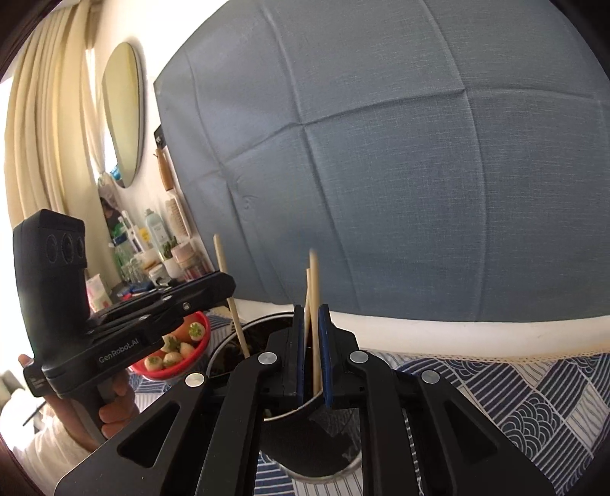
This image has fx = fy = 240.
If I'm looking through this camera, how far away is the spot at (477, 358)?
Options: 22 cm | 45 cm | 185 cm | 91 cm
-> 22 cm
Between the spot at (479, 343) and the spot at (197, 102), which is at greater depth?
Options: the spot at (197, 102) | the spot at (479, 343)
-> the spot at (197, 102)
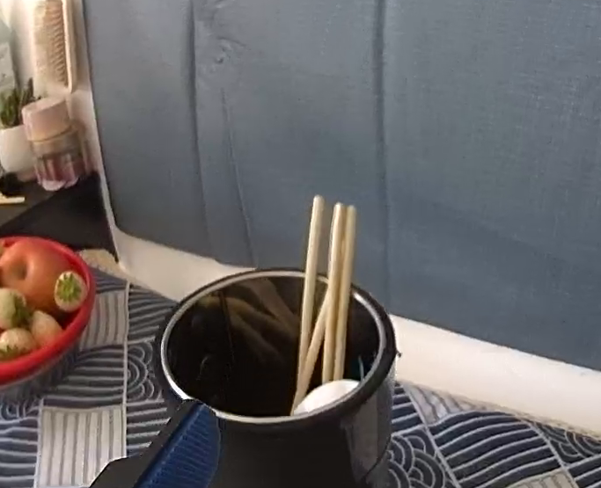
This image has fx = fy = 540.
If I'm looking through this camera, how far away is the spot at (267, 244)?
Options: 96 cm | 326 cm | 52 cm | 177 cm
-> 52 cm
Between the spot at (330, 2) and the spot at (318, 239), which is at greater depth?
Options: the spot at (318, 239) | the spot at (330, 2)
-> the spot at (330, 2)
